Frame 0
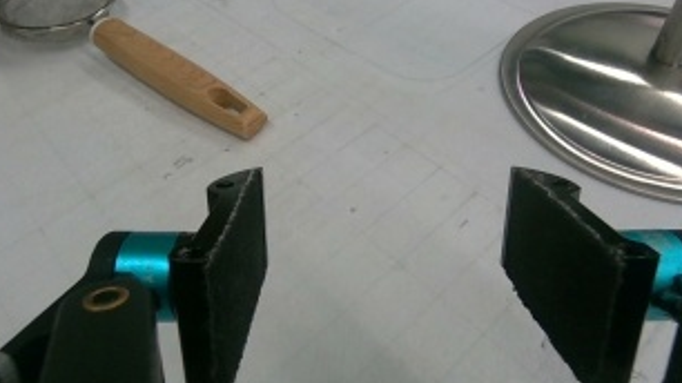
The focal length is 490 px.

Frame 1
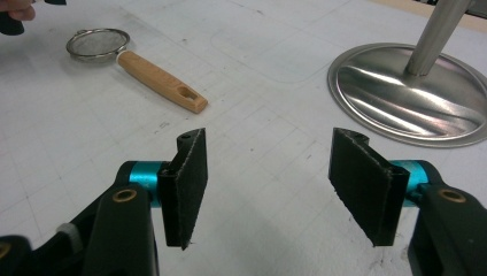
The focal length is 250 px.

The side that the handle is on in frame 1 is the left.
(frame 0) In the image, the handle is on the left.
